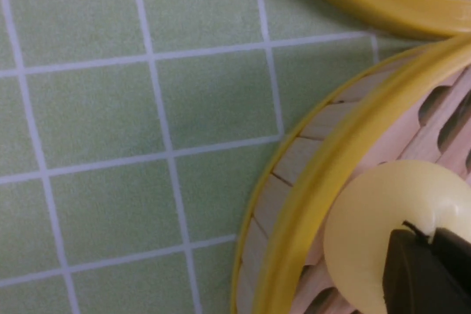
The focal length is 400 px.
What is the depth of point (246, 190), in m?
0.170
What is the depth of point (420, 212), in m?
0.116
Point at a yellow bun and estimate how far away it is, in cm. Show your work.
Pixel: (410, 190)
Edges: (329, 271), (467, 185)
Size in the image = sqrt((467 - 329)^2 + (271 - 185)^2) = 163 px
Real size: about 5.1 cm
Depth = focal length * real size / size in the image = 400 * 5.1 / 163 = 12.5 cm
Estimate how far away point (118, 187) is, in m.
0.160
